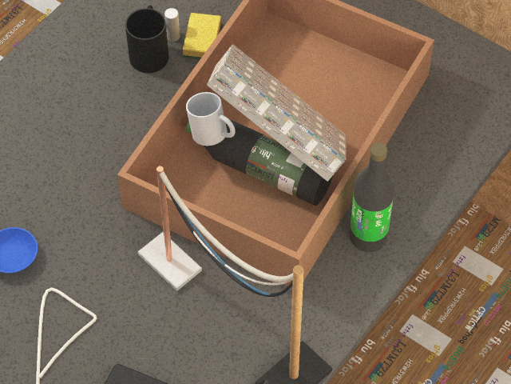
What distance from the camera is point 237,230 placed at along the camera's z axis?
2.70m

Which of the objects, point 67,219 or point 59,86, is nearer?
point 67,219

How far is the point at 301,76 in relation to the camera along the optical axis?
304.9 cm

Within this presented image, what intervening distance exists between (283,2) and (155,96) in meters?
0.35

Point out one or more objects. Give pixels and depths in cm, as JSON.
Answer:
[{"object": "bowl", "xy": [16, 250], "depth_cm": 281.6}, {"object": "mug", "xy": [207, 119], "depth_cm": 278.6}]

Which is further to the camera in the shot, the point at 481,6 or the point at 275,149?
the point at 481,6

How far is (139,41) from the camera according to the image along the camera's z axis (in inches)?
116.96

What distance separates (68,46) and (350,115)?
63.6 cm

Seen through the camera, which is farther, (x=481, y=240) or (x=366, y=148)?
(x=481, y=240)

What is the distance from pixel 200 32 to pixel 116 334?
0.73m

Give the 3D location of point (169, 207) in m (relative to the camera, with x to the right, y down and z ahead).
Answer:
(-0.167, 0.030, 2.769)

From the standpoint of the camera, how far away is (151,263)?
2.79 m

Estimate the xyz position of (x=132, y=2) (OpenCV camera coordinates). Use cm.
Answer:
(-27.4, -42.2, 316.8)

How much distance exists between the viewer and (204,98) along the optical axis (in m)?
2.84

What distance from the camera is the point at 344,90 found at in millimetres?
3028

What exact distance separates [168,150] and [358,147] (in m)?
0.39

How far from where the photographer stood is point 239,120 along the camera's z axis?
9.800 feet

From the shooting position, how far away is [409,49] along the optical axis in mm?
2998
